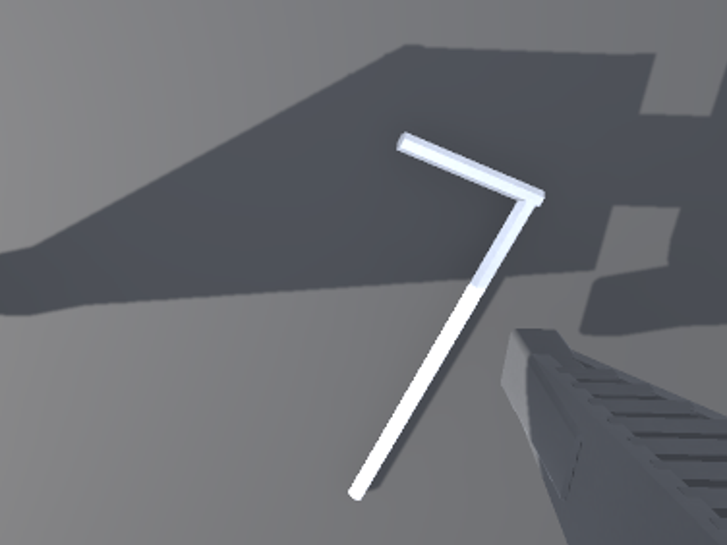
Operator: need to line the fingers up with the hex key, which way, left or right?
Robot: right
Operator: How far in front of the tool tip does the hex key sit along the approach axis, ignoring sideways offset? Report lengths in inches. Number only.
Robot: 0.3
